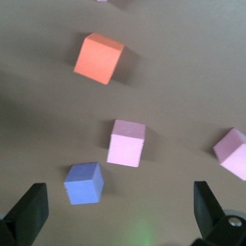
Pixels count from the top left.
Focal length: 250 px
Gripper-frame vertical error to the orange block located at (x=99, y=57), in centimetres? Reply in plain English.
9.1cm up.

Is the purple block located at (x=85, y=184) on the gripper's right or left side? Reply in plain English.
Hmm, left.

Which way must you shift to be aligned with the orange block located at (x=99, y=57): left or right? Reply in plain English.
Looks like left.

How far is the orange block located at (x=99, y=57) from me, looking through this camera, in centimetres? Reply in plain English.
That's 40.0cm.

